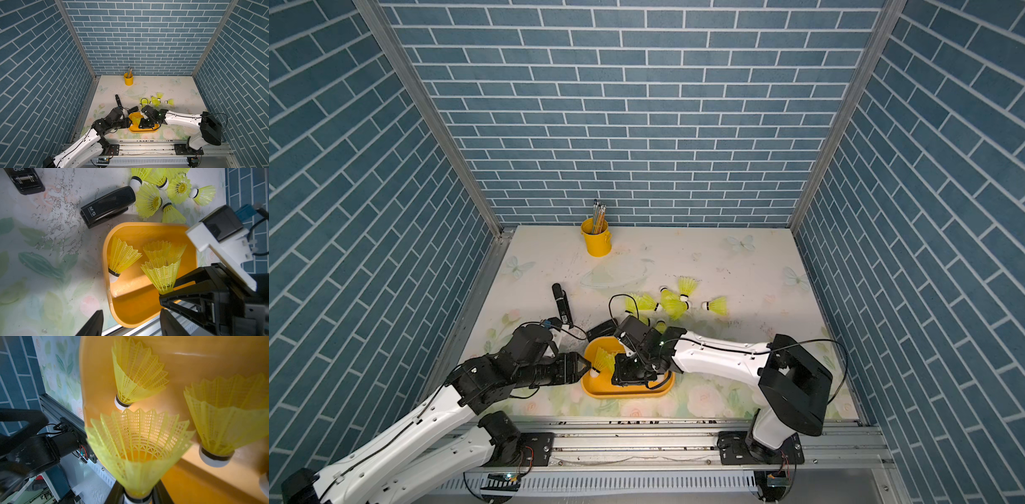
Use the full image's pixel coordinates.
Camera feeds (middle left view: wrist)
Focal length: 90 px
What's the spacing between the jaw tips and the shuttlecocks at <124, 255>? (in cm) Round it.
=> 9
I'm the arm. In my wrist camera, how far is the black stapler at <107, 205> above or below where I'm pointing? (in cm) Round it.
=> 9 up
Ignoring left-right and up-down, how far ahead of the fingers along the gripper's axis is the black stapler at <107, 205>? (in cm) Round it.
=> 12
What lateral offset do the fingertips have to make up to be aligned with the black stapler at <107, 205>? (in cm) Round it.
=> 4 left
